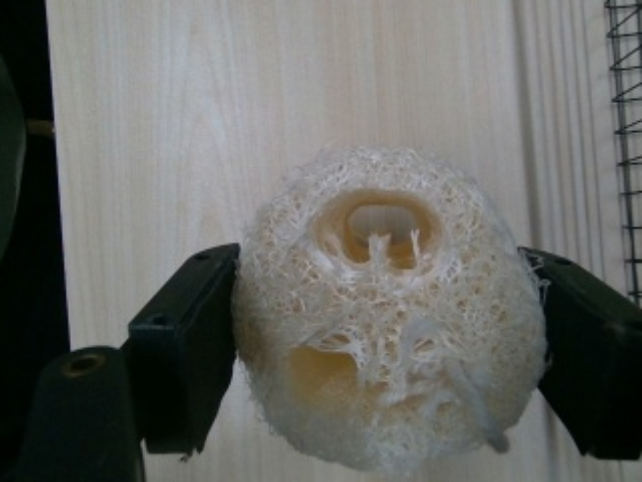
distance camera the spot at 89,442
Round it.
About 5cm from the camera.
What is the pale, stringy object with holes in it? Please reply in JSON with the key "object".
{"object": "loofah sponge"}
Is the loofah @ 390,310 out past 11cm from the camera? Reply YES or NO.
NO
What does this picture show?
It shows a black gripper holding a cream-coloured loofah sponge over a light wood-grain surface.
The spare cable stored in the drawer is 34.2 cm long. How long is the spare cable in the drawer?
The spare cable is 34.2 cm long.
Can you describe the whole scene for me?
A black two-fingered gripper is holding a pale, fibrous piece of loofah with hollow channels running into it. Behind it is a light wood-grain surface, with part of a black wire grid along the right edge and a dark area on the left.
